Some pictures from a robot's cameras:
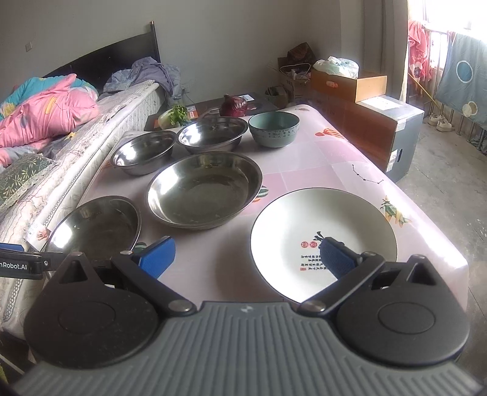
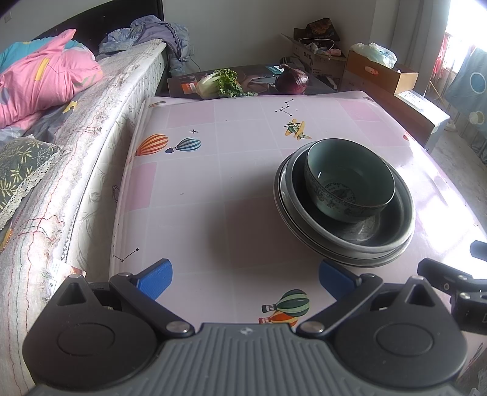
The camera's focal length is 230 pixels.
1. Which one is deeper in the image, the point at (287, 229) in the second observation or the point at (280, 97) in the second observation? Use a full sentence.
Of the point at (280, 97) in the second observation and the point at (287, 229) in the second observation, the one farther from the camera is the point at (280, 97) in the second observation.
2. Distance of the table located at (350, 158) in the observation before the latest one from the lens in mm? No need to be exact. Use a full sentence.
Looking through the camera, the table located at (350, 158) in the observation before the latest one is about 437mm away.
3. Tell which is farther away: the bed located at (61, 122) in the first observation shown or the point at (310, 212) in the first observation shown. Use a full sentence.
Ranking the bed located at (61, 122) in the first observation shown and the point at (310, 212) in the first observation shown by depth, the farther comes out as the bed located at (61, 122) in the first observation shown.
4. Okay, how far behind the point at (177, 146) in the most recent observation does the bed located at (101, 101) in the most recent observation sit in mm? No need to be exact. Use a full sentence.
Along the optical axis, the bed located at (101, 101) in the most recent observation lies beyond the point at (177, 146) in the most recent observation by 59mm.
